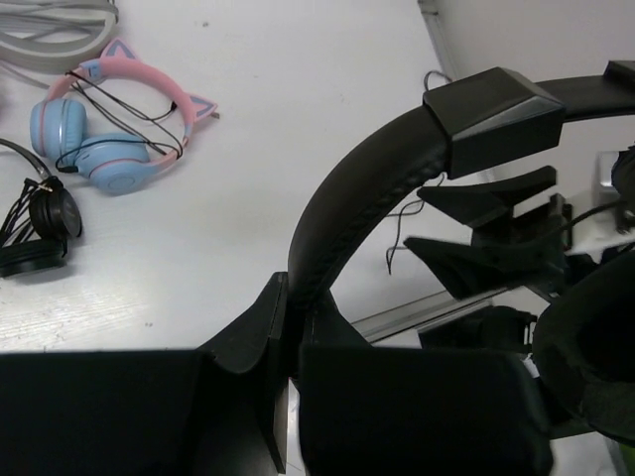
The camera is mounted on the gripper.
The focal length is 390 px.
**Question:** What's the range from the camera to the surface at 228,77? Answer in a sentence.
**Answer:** The z-distance from the camera to the surface at 228,77 is 65.2 cm.

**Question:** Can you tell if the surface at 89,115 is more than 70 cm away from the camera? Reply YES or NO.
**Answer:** NO

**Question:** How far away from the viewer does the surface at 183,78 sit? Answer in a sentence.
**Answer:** Measured from the camera, the surface at 183,78 is 61.7 cm away.

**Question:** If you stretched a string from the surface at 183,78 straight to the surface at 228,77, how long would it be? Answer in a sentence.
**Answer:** In the real scene, the surface at 183,78 and the surface at 228,77 are separated by 7.6 cm, point to point.

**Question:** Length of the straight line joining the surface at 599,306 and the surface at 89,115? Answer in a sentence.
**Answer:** The direct distance between the surface at 599,306 and the surface at 89,115 works out to 61.7 cm.

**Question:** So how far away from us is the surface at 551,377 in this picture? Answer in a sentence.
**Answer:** In this image, the depth of the surface at 551,377 is roughly 17.1 cm.

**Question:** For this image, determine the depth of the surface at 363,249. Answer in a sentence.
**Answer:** The surface at 363,249 appears at a camera distance of 68.5 cm.

